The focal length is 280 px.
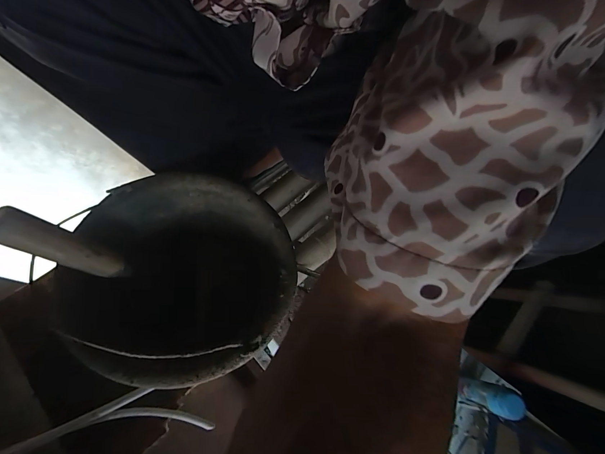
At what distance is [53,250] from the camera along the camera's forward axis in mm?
272

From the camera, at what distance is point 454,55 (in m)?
0.10

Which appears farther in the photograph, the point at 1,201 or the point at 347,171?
the point at 1,201

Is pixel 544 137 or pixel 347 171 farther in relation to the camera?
pixel 347 171

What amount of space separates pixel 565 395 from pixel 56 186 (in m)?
2.21

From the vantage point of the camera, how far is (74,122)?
1175mm

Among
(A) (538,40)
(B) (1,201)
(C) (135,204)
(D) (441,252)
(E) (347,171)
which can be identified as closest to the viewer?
(A) (538,40)

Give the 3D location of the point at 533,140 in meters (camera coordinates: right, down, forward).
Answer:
(0.075, -0.028, 0.092)

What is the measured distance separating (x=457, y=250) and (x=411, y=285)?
0.82 inches

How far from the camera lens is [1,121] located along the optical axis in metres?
1.07

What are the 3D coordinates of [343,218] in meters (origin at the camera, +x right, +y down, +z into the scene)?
(0.019, -0.004, 0.132)

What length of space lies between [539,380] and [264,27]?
1.37 metres

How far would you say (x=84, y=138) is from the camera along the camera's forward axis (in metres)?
1.27

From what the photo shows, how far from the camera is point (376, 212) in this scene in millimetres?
112

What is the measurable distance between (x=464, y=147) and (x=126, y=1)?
0.876 ft

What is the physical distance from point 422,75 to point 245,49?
0.23 m

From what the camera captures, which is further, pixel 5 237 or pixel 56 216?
pixel 56 216

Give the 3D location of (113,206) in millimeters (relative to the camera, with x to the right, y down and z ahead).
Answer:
(-235, -25, 354)

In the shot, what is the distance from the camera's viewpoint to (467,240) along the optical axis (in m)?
0.10

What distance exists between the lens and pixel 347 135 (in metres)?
0.19

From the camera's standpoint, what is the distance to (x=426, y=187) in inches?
3.99

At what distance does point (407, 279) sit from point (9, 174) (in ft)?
5.46

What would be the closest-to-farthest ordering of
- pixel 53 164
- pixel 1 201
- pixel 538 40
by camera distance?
pixel 538 40, pixel 1 201, pixel 53 164
